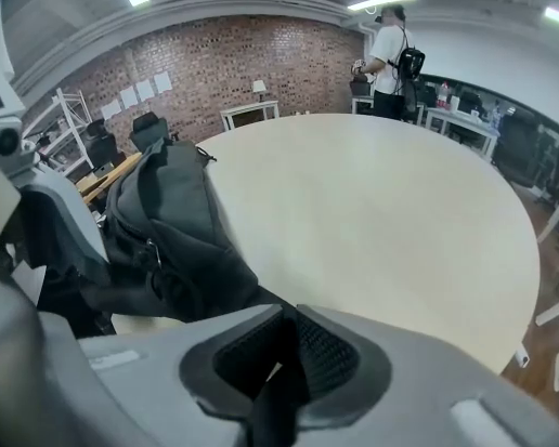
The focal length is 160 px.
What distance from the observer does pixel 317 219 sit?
0.193 meters

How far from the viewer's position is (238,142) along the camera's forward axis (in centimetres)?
51.1

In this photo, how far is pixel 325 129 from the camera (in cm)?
48.7

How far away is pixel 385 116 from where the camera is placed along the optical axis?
111.4 cm

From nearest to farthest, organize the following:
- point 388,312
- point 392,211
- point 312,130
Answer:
point 388,312
point 392,211
point 312,130

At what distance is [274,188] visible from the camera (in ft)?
0.851

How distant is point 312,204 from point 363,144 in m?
0.273

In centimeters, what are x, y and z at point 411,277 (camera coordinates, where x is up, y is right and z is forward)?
(-4.8, 11.6, 11.6)

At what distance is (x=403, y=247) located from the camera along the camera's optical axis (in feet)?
0.459

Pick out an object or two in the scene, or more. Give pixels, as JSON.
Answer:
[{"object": "bag", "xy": [176, 228]}]

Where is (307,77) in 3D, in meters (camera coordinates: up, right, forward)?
(2.968, 0.517, 2.638)

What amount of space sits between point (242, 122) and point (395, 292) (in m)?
3.314

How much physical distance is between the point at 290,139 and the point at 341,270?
1.404 feet

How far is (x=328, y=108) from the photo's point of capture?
128.08 inches

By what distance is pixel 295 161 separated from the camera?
325mm

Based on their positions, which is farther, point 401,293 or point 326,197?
point 326,197

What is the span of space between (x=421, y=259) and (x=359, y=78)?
13.551ft

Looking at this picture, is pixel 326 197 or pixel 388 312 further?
pixel 326 197
